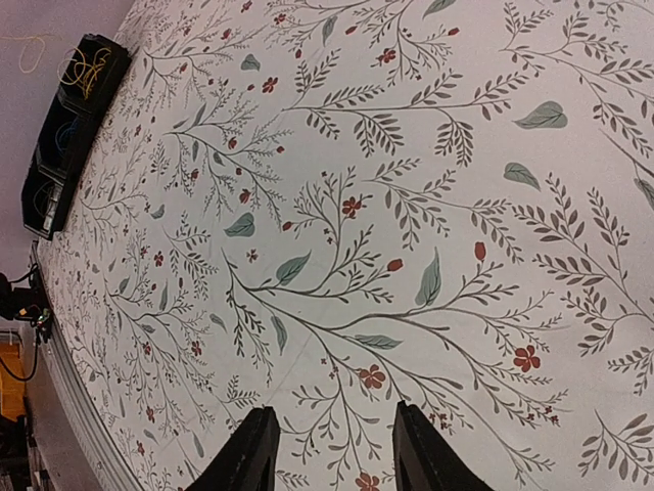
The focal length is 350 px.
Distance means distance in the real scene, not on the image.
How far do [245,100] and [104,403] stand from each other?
1.385 ft

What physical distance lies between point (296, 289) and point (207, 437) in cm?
16.5

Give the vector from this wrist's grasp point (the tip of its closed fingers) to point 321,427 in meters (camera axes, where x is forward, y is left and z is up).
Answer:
(0.116, 0.006, -0.070)

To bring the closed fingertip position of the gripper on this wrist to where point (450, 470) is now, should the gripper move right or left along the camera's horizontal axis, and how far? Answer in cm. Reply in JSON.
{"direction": "right", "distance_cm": 2.4}

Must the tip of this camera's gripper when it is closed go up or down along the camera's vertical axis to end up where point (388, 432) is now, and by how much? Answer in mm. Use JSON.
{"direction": "down", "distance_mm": 61}

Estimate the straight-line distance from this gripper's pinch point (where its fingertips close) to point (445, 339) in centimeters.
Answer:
10.7

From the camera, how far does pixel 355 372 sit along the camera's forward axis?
20.4 cm

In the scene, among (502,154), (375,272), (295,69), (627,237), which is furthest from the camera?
(295,69)

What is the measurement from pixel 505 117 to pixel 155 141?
363mm

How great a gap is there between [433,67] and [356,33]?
0.077 metres

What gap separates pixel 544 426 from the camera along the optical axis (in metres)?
0.143

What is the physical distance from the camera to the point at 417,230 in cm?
19.7

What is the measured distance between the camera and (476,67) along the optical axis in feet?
0.617

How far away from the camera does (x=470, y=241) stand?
180 millimetres

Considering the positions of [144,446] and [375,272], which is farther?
[144,446]

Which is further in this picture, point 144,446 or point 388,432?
point 144,446

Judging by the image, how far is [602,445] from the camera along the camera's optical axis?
0.123 meters

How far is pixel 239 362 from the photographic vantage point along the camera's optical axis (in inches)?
9.92

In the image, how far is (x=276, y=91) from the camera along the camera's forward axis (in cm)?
27.2

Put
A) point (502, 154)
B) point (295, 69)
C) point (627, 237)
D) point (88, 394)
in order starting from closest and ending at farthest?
point (627, 237) → point (502, 154) → point (295, 69) → point (88, 394)

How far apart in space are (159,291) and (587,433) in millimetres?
362

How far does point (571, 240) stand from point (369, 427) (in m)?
0.159

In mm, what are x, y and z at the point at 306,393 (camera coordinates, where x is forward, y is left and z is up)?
(219, 15, -101)

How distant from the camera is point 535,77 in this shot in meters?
0.168

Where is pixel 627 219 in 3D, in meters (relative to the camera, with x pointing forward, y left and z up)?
(0.135, -0.157, 0.012)

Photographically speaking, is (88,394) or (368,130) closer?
(368,130)

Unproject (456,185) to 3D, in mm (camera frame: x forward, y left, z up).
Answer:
(188, -73, 33)
